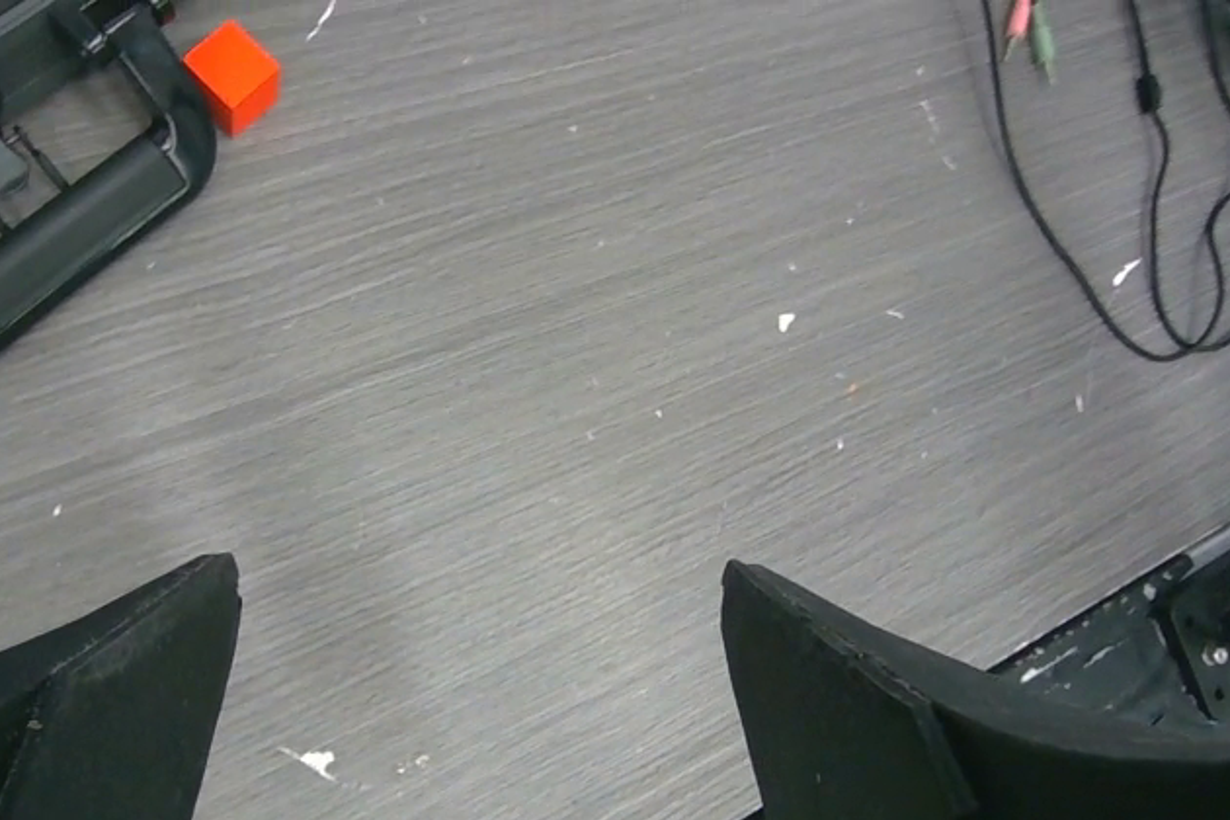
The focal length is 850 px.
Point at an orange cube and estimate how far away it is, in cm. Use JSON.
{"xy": [231, 63], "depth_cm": 30.4}
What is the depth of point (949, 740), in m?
0.077
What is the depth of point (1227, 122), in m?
0.510
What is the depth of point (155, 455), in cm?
30.3
